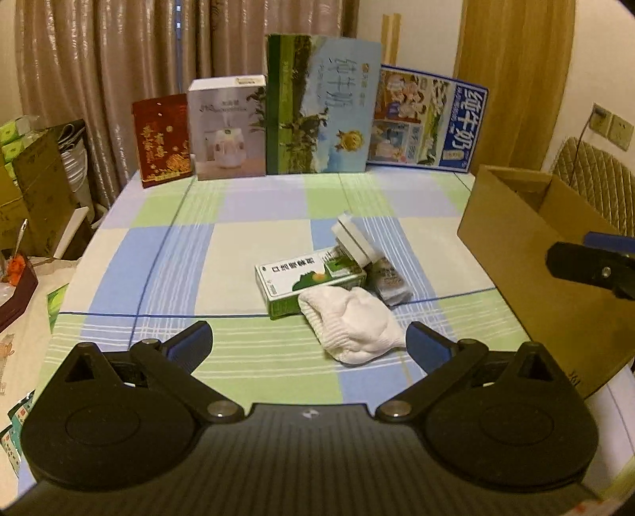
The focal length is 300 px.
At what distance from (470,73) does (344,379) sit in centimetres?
74.2

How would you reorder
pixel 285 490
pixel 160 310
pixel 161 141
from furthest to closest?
1. pixel 161 141
2. pixel 160 310
3. pixel 285 490

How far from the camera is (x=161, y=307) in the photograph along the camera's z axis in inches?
12.07

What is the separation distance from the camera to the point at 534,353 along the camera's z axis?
73 mm

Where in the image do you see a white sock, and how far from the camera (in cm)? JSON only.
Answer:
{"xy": [353, 324], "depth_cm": 26.8}

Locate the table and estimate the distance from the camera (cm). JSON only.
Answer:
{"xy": [167, 254], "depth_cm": 37.4}

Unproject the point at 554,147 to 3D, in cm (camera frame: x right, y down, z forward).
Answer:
(84.0, -36.1, 71.4)

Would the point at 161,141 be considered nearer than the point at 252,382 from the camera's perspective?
No

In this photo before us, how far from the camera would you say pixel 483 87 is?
498 mm

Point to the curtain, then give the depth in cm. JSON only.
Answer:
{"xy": [99, 79], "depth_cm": 96.1}

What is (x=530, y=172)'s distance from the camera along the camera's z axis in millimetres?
382

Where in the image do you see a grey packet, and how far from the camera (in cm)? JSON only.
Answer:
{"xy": [389, 280], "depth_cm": 33.2}

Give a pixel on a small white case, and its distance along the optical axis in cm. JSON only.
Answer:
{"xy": [353, 238], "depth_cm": 30.1}

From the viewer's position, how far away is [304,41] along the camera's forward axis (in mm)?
391

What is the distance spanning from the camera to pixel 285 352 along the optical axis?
281mm

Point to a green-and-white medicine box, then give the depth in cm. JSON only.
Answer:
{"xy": [308, 280], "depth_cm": 31.4}

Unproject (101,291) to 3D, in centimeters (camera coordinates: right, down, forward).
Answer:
(-26.9, 5.1, 31.1)

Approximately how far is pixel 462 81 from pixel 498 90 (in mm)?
232

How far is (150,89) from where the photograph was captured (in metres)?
1.094

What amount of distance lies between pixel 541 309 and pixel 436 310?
13.8 cm

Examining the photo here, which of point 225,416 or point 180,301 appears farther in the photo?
point 180,301

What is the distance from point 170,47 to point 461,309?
1.406m

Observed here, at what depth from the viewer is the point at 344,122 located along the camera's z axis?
19.96 inches
